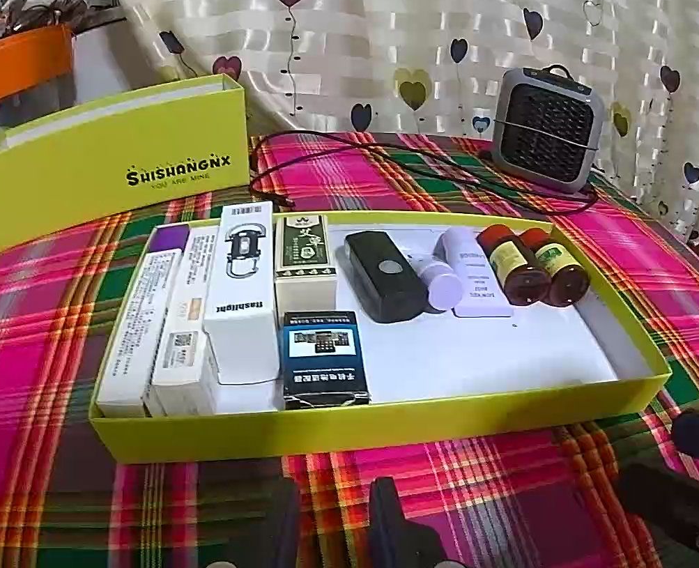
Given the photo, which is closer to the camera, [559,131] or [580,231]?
[580,231]

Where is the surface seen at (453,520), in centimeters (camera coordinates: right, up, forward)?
(4.3, -9.3, 14.8)

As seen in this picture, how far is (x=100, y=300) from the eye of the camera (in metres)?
0.251

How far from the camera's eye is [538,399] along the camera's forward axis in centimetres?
17.1

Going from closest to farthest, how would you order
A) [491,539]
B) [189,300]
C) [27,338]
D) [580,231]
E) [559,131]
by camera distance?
[491,539], [189,300], [27,338], [580,231], [559,131]

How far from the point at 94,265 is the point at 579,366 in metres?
0.337

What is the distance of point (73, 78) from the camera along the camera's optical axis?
53.0 cm

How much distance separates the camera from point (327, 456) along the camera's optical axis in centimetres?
17.0

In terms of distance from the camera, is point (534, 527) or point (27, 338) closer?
point (534, 527)

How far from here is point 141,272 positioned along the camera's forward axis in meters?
0.209

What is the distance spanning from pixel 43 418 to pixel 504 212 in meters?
0.388

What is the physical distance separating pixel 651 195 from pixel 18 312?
122.3cm

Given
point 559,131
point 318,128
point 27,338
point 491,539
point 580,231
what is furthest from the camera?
point 318,128

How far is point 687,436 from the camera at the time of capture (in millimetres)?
126

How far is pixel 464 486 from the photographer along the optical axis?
161 millimetres

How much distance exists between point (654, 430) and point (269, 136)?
0.509m

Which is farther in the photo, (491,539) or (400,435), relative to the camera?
(400,435)

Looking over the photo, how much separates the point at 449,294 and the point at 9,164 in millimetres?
367

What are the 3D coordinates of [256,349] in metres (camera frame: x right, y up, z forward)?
(-0.040, -0.028, 0.181)

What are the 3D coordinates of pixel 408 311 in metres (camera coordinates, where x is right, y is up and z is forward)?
(0.032, -0.014, 0.231)

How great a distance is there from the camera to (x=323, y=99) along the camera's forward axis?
0.563 meters

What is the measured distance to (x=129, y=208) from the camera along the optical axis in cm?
35.5

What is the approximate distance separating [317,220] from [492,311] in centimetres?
11.8
